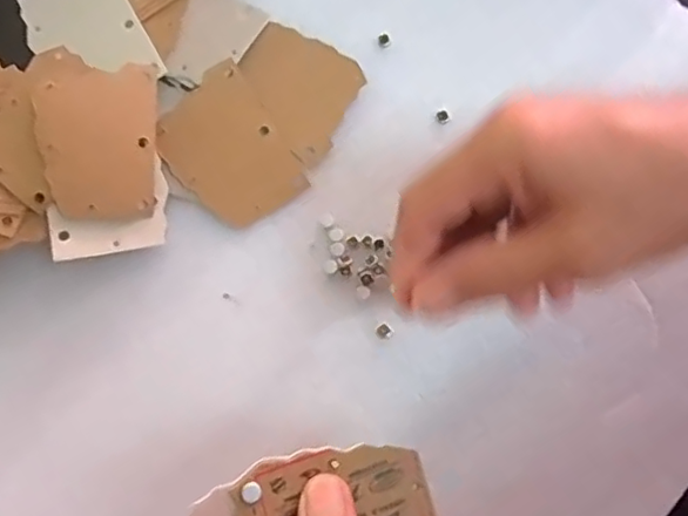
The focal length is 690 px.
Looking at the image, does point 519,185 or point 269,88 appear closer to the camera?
point 519,185

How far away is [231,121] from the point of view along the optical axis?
345 mm

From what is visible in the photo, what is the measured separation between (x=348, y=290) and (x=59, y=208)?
0.468ft

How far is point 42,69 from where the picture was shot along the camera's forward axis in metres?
0.335

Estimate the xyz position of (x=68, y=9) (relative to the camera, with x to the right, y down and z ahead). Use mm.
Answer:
(-147, -132, 366)

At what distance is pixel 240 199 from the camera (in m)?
0.336

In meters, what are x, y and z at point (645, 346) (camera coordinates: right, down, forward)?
(0.135, 0.040, 0.306)

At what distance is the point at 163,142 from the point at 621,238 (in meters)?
0.224

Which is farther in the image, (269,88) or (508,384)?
(269,88)

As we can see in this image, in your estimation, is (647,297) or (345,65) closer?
(647,297)

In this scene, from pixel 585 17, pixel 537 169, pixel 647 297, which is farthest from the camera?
pixel 585 17

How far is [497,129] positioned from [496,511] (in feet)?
0.573

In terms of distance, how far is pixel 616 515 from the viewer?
29.6cm

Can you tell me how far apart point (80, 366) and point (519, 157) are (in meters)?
0.227

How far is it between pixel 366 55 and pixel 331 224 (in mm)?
91

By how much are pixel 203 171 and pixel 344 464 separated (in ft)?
0.540

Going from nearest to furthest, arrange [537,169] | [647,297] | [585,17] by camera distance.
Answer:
[537,169] < [647,297] < [585,17]

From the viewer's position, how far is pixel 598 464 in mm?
302

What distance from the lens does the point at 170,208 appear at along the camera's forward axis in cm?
34.0

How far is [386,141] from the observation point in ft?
1.114

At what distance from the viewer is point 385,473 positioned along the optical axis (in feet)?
0.829

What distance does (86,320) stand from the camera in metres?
0.331

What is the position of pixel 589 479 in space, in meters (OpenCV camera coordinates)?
(0.108, 0.097, 0.302)
